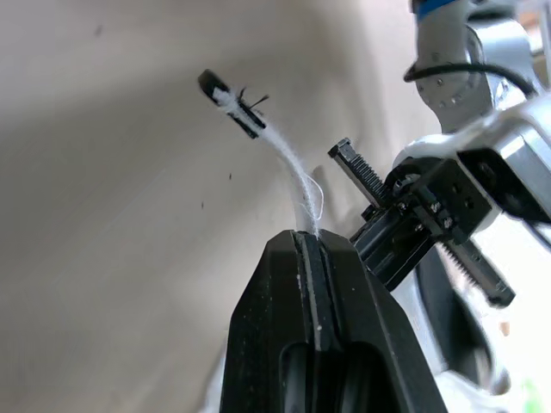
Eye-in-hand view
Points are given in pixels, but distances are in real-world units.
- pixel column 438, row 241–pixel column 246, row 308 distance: 13.7 centimetres.
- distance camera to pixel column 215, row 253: 15.6 centimetres.
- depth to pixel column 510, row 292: 17.5 centimetres.
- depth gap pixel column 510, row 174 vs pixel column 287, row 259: 5.6 centimetres.
